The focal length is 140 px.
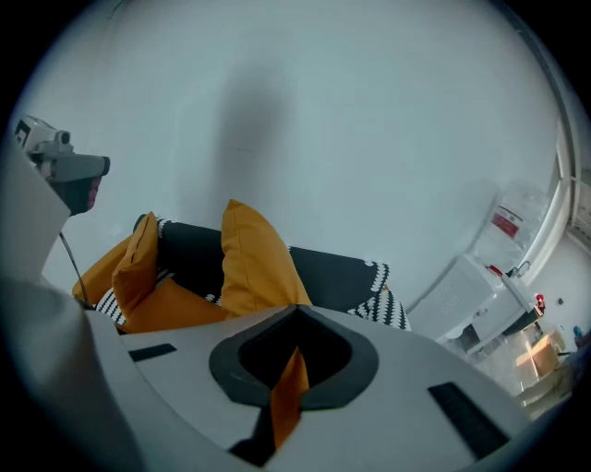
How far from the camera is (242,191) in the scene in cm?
52.3

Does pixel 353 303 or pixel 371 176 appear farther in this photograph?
pixel 353 303

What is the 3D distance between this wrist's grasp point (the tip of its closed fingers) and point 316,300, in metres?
0.621

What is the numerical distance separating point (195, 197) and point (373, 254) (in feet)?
2.890

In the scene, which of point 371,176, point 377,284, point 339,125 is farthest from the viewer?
point 377,284

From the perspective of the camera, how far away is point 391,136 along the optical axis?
35.3 centimetres

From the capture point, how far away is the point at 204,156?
457 millimetres

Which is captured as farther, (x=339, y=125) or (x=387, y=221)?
(x=387, y=221)

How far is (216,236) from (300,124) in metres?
0.589

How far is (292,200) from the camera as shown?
52.1 centimetres

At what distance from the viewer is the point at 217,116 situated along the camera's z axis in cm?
37.5

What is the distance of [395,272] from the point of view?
64.3cm

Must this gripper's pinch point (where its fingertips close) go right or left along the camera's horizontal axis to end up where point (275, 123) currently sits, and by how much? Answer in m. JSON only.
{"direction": "left", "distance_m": 0.063}

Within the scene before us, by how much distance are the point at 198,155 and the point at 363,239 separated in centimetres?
78.4

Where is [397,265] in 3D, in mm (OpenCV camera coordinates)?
(520, 157, 622)

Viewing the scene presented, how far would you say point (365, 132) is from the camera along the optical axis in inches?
14.30

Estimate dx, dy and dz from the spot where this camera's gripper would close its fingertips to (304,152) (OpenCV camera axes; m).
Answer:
(0.032, -0.332, 0.319)

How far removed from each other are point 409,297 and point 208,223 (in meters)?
1.305

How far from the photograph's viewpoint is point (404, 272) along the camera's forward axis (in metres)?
0.639

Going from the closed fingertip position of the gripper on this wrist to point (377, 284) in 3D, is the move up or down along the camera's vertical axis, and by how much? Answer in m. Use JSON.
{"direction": "down", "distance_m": 0.181}

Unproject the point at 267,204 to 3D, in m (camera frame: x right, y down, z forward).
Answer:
(-0.118, -0.126, 0.541)

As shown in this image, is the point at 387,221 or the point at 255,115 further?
the point at 387,221

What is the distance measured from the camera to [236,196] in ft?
1.766

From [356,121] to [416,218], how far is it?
45.1 centimetres

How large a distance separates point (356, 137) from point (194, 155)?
0.626 m

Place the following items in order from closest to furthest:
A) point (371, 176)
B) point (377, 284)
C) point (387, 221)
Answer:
1. point (371, 176)
2. point (387, 221)
3. point (377, 284)

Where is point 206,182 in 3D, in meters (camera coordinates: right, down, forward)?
(-0.389, -0.227, 0.517)
